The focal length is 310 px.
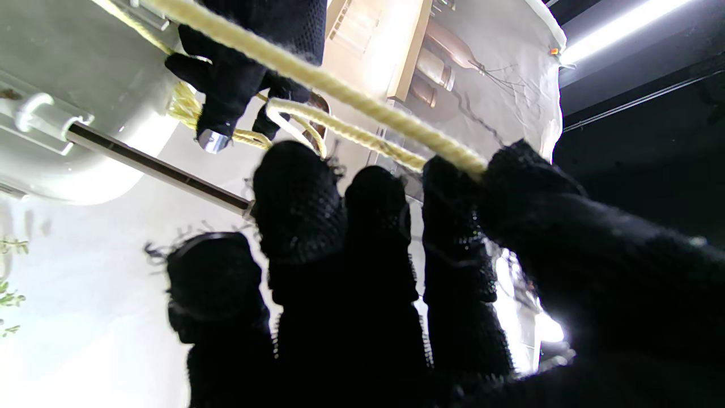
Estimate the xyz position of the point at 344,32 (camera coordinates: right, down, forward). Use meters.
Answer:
(-0.032, -0.359, 0.625)

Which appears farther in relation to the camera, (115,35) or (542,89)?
(542,89)

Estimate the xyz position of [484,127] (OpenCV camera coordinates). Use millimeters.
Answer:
(299, -195, 740)

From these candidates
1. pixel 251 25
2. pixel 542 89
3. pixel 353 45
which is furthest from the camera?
pixel 542 89

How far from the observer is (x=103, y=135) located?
0.184m

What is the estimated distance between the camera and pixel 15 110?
16.1 cm

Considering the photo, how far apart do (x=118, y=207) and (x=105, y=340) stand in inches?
6.91

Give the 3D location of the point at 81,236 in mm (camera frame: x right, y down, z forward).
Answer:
(-368, 35, 403)

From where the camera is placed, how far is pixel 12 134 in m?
0.170

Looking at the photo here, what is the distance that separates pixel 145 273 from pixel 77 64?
0.321 meters

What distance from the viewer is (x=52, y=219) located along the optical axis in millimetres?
395

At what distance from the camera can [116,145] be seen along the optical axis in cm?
18.6

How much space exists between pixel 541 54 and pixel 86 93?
107.1 centimetres

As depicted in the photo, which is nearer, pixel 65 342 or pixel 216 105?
pixel 216 105

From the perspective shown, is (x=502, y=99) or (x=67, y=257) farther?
(x=502, y=99)

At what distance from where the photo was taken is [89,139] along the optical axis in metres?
0.179

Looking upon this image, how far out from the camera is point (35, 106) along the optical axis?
16.6 cm

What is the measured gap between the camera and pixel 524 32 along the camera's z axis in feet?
2.908

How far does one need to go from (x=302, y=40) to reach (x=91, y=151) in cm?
15.5

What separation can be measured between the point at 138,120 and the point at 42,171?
0.062 meters

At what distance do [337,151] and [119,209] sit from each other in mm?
334

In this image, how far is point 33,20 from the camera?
190mm

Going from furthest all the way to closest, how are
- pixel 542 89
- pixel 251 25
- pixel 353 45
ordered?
pixel 542 89 > pixel 353 45 > pixel 251 25
